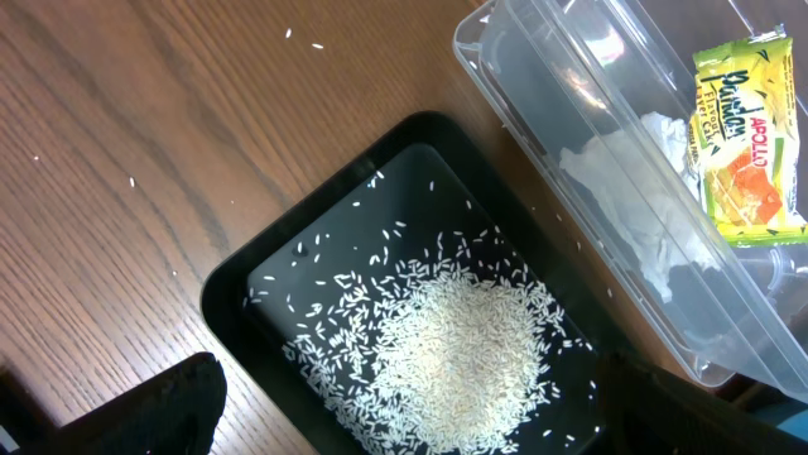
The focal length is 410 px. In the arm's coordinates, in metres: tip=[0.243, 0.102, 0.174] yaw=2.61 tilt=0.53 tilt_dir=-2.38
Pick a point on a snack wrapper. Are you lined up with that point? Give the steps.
Snack wrapper: pixel (745, 137)
Spot straight below the gripper: (361, 292)
Error right in the picture ~ 0.236 m
Error up in the picture ~ 0.103 m
Picture right, in the arm's axes = (cos(yaw), sin(yaw)) = (cos(2.61), sin(2.61)) = (-0.862, 0.507)
Picture up, in the arm's axes = (-sin(yaw), cos(yaw)) = (-0.507, -0.862)
Move = error right * picture right + error up * picture up = 0.236 * (-0.862, 0.507) + 0.103 * (-0.507, -0.862) = (-0.256, 0.031) m
Goal = tip + move = (0.243, 0.102) + (-0.256, 0.031) = (-0.013, 0.133) m
Length of the move = sqrt((-0.256)**2 + 0.031**2) = 0.258 m
Lined up (within 0.02 m)? 0.258 >= 0.02, so no
